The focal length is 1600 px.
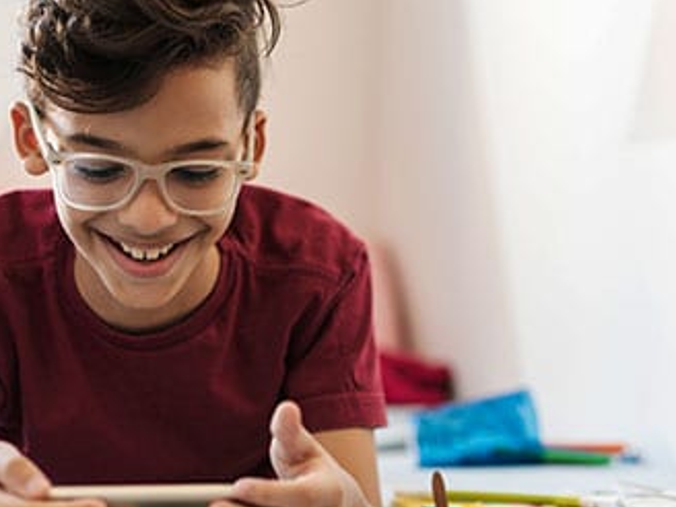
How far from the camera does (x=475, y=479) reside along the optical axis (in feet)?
6.01

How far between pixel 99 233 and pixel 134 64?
0.49 ft

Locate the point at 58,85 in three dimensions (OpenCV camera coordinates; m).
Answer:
(-0.21, -0.13, 1.21)

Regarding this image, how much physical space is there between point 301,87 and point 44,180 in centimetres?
59

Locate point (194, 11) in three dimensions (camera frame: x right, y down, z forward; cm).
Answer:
(-11, -19, 124)

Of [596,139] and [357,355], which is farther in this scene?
[596,139]

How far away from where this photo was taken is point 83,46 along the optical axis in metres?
1.20

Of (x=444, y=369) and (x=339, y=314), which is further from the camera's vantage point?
(x=444, y=369)

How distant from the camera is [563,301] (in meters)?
2.31

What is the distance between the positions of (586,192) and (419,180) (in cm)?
92

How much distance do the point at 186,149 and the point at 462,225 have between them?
5.40 ft

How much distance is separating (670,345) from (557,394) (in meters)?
0.43

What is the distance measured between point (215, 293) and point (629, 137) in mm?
819

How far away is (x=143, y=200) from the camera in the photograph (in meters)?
1.19

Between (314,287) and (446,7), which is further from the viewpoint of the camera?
(446,7)

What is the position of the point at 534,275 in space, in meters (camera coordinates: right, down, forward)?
(0.30, 0.03, 2.43)

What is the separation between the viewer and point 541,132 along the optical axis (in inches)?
94.5

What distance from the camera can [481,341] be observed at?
8.88 ft

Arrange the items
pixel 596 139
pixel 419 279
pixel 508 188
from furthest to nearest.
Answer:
pixel 419 279 > pixel 508 188 > pixel 596 139

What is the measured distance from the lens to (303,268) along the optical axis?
1426 mm

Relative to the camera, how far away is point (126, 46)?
1.19 meters

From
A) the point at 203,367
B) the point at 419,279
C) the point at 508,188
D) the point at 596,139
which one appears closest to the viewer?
the point at 203,367

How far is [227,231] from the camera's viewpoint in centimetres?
145
